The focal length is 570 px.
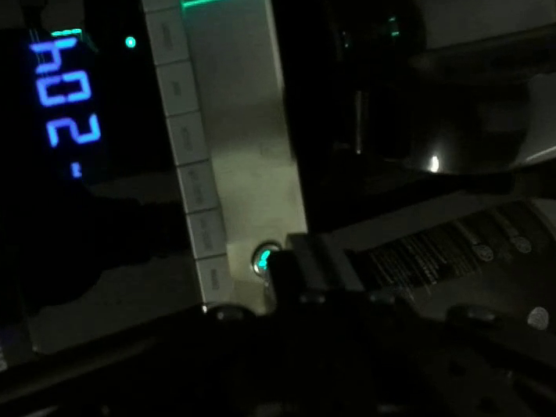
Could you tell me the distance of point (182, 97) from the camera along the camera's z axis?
18.0cm

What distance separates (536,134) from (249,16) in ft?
0.333

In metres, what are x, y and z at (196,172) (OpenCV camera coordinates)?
(-0.027, -0.012, 0.185)

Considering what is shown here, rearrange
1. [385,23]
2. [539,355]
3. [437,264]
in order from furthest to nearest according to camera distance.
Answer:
[437,264], [385,23], [539,355]

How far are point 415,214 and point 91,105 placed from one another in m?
0.191

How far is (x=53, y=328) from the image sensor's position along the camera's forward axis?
172mm

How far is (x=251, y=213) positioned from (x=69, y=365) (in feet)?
0.253

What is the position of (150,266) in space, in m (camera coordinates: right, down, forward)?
(-0.042, 0.019, 0.183)

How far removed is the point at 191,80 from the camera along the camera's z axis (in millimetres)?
181

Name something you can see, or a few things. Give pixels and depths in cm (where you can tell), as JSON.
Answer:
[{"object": "round green-lit button", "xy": [263, 260]}, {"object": "dark can", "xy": [474, 274], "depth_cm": 36.6}]

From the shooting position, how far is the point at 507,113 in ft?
0.639

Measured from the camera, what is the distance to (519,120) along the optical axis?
19.6 centimetres

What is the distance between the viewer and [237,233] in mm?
194

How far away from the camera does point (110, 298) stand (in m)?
0.179

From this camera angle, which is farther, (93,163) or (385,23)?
(385,23)

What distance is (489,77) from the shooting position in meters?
0.202

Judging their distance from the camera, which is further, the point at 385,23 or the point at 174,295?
the point at 385,23
